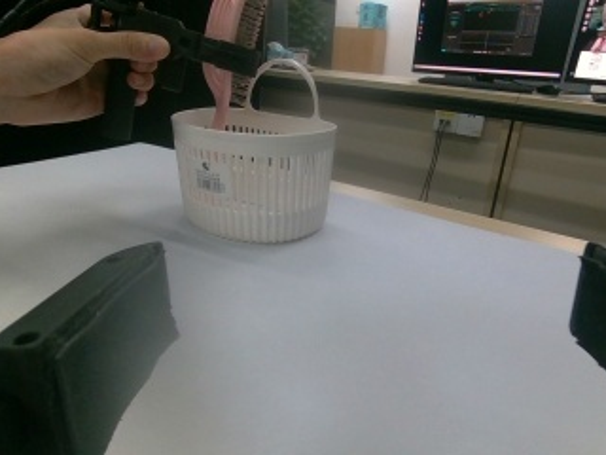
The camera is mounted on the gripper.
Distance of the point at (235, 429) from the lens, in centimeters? 19.9 cm
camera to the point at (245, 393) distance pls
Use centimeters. 22.0 cm
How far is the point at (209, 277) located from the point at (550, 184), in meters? 1.394 m
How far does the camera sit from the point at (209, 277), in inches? 12.8 in
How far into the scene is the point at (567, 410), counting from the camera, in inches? 8.2 in
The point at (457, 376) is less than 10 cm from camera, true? no
